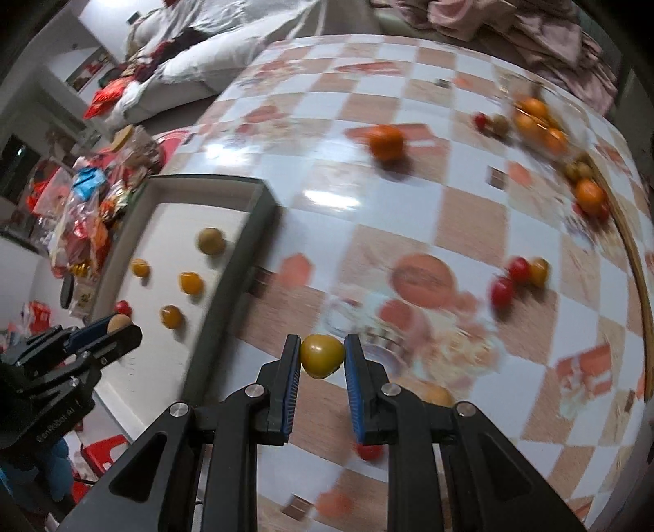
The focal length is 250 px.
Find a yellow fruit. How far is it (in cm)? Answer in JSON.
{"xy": [320, 356], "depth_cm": 10.9}
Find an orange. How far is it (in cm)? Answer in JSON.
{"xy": [387, 141], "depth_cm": 19.2}
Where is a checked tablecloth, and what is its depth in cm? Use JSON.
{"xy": [470, 220], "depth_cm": 18.3}
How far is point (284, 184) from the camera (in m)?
0.239
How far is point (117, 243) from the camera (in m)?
0.250
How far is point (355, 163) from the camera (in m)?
0.226
